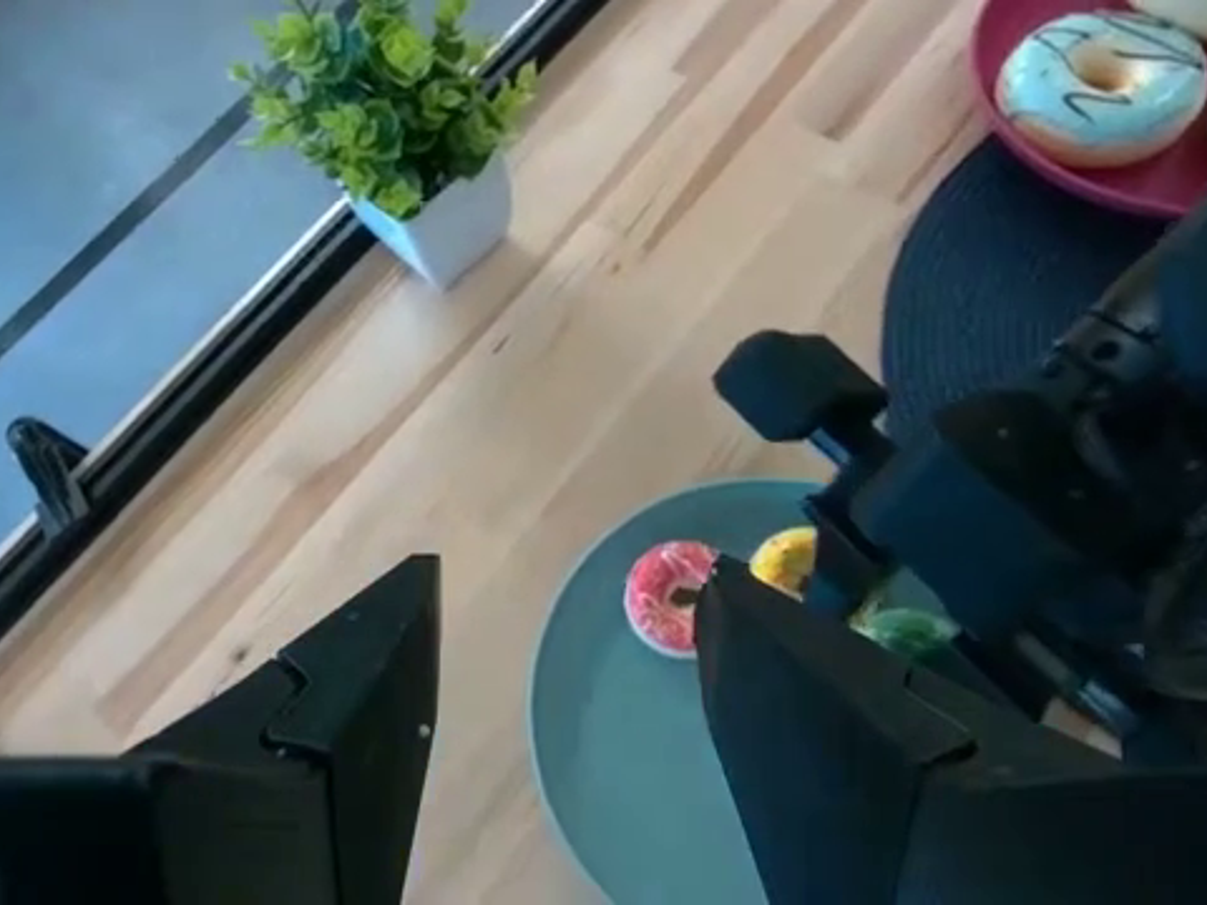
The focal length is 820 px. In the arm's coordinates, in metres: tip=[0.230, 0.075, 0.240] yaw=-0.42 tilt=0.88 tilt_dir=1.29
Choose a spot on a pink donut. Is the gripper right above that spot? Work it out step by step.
Pink donut: pixel (670, 569)
Where the gripper would land: (643, 810)
Error right in the image ≈ 0.019 m
Error up in the image ≈ 0.092 m
Image right, in the arm's axes = (cos(yaw), sin(yaw)) = (cos(-0.42), sin(-0.42)) = (0.913, -0.408)
Image up, in the arm's axes = (-sin(yaw), cos(yaw)) = (0.408, 0.913)
Move = error right × image right + error up × image up = 0.019 × (0.913, -0.408) + 0.092 × (0.408, 0.913) = (0.055, 0.076) m
Target = tip + move = (0.230, 0.075) + (0.055, 0.076) = (0.285, 0.151) m
Distance to move = √(0.055² + 0.076²) = 0.094 m
Lined up (within 0.02 m)? 0.094 ≥ 0.02, so no
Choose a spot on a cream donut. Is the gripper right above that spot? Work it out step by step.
Cream donut: pixel (1107, 74)
Where the gripper would land: (643, 810)
Error right in the image ≈ 0.250 m
Error up in the image ≈ 0.312 m
Image right, in the arm's axes = (cos(yaw), sin(yaw)) = (cos(-0.42), sin(-0.42)) = (0.913, -0.408)
Image up, in the arm's axes = (-sin(yaw), cos(yaw)) = (0.408, 0.913)
Move = error right × image right + error up × image up = 0.250 × (0.913, -0.408) + 0.312 × (0.408, 0.913) = (0.356, 0.183) m
Target = tip + move = (0.230, 0.075) + (0.356, 0.183) = (0.586, 0.258) m
Distance to move = √(0.356² + 0.183²) = 0.400 m
Lined up (within 0.02 m)? 0.400 ≥ 0.02, so no
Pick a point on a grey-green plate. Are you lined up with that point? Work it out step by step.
Grey-green plate: pixel (627, 762)
Where the gripper would land: (643, 810)
Error right in the image ≈ -0.005 m
Error up in the image ≈ 0.018 m
Image right, in the arm's axes = (cos(yaw), sin(yaw)) = (cos(-0.42), sin(-0.42)) = (0.913, -0.408)
Image up, in the arm's axes = (-sin(yaw), cos(yaw)) = (0.408, 0.913)
Move = error right × image right + error up × image up = -0.005 × (0.913, -0.408) + 0.018 × (0.408, 0.913) = (0.003, 0.018) m
Target = tip + move = (0.230, 0.075) + (0.003, 0.018) = (0.233, 0.093) m
Distance to move = √(0.003² + 0.018²) = 0.018 m
Lined up (within 0.02 m)? 0.018 < 0.02, so yes
